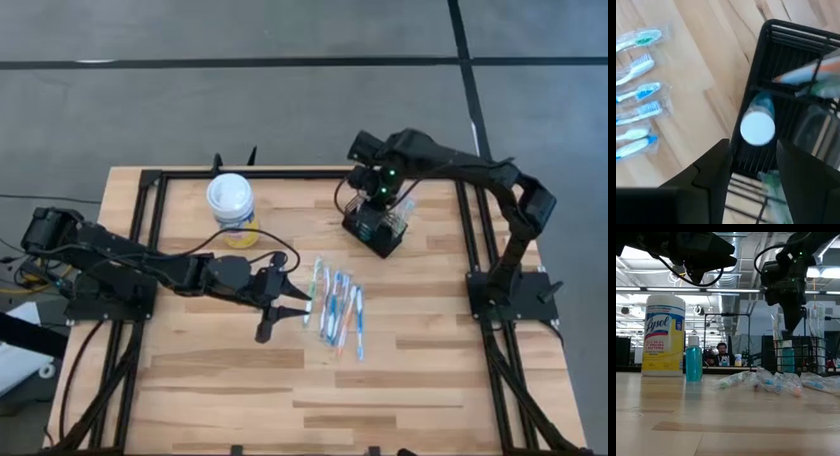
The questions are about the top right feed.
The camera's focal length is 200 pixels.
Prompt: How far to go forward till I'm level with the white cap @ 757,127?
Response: around 2.3 cm

